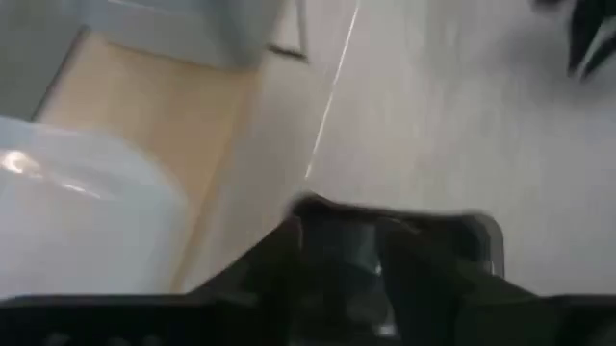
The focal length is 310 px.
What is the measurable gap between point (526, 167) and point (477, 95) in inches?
4.90

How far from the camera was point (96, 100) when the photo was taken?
0.32 metres

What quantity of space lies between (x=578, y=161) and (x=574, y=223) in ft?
0.29

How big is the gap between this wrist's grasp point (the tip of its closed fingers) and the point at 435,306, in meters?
0.05

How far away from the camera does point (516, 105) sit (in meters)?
0.46

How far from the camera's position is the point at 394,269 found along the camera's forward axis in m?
0.09

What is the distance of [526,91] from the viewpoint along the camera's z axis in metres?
0.46

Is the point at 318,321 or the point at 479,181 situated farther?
the point at 479,181

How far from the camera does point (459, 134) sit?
45.0 cm

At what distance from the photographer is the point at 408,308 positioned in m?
0.08

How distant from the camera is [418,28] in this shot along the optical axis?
50.0 centimetres

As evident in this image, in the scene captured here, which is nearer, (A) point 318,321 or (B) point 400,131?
(A) point 318,321

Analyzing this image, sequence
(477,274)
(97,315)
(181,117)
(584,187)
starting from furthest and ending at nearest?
(584,187)
(181,117)
(477,274)
(97,315)

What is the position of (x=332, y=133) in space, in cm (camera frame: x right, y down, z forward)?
(3.2, -6.3, 46.1)

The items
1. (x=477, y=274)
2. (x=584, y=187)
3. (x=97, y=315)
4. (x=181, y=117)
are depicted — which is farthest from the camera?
(x=584, y=187)

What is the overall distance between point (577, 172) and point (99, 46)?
2.040 feet

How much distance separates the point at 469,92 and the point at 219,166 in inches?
15.12

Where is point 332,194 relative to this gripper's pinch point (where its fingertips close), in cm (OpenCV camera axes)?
(2.0, 0.7, 32.8)

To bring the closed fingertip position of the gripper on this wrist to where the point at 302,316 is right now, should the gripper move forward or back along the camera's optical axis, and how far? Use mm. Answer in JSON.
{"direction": "forward", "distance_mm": 220}

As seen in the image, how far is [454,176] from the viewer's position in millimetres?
435

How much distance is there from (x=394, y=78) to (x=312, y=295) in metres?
0.34

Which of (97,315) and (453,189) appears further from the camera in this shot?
(453,189)

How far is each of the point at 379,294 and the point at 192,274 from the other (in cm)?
25.0

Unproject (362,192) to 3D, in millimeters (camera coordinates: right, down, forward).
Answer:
(72, 24, 435)

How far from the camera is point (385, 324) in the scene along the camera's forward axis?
1.086 ft

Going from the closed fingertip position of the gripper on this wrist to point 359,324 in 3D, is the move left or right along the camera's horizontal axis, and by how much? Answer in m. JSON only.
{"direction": "right", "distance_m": 0.042}

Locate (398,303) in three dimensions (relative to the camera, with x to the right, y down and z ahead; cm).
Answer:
(2.5, 3.6, 8.7)
